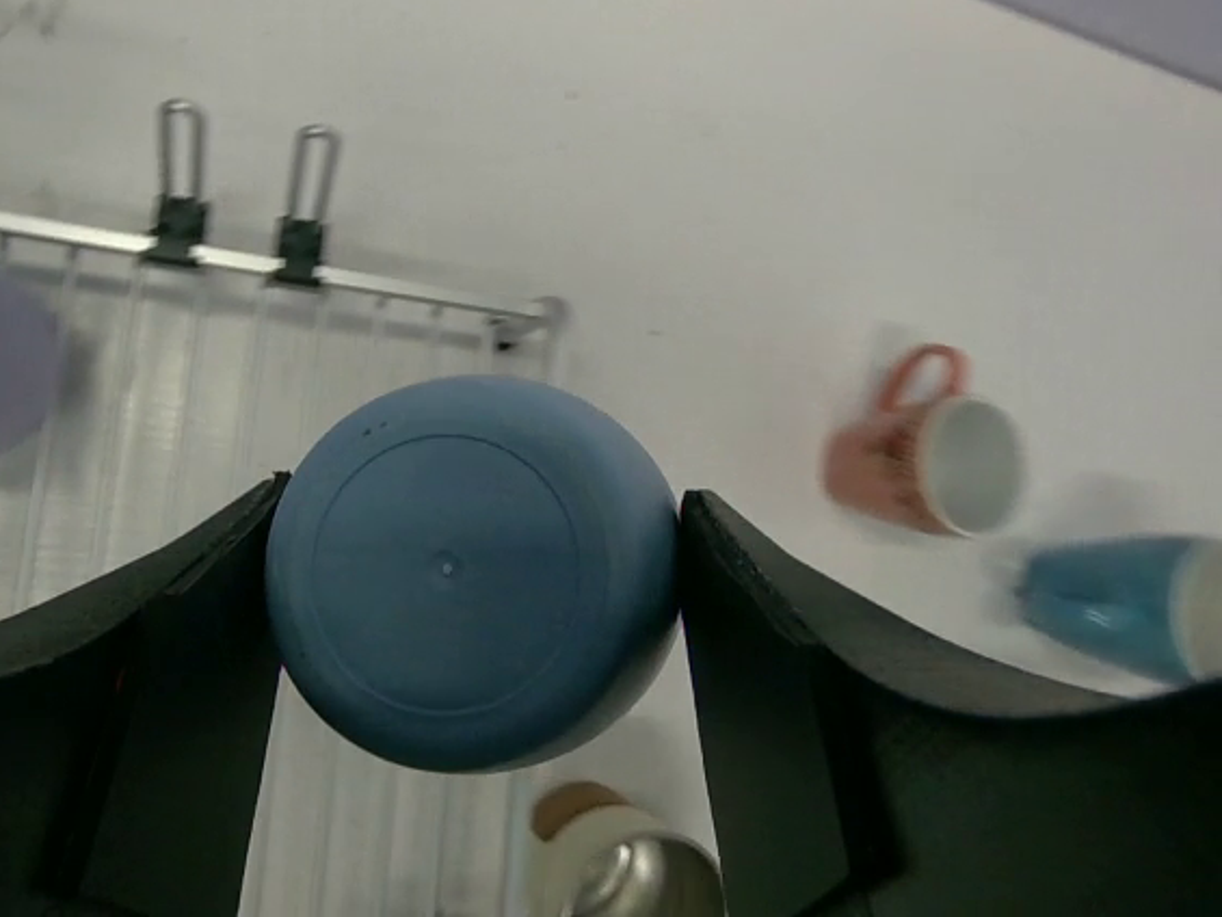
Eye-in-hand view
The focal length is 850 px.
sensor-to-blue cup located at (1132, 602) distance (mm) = 434
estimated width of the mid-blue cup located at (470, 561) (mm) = 56
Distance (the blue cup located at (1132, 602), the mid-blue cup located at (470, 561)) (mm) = 463
